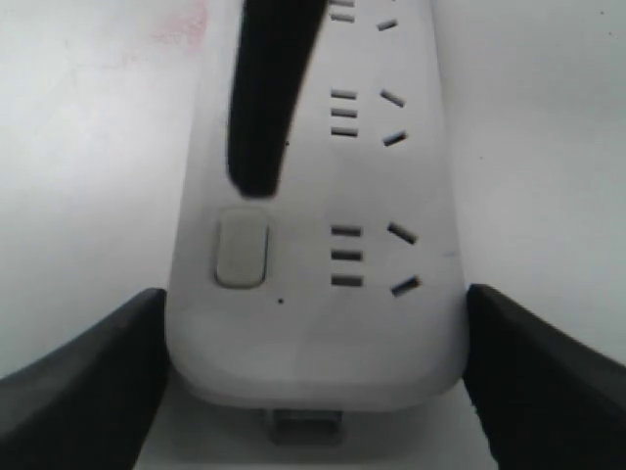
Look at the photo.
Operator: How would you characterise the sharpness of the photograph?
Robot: The photograph is somewhat soft and blurry overall.
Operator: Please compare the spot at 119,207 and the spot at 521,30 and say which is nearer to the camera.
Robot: the spot at 119,207
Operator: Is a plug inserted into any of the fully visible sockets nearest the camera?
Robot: No, the fully visible sockets nearest the camera are empty.
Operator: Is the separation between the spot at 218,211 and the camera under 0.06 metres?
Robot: no
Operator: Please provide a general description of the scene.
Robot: A white power strip with rounded corners and several groups of slots lies on a pale surface. Dark gripper fingers are visible on either side of its near end, and another dark, elongated shape extends down over it from the top of the image.
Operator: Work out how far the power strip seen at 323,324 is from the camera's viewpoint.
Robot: approx. 0.101 metres
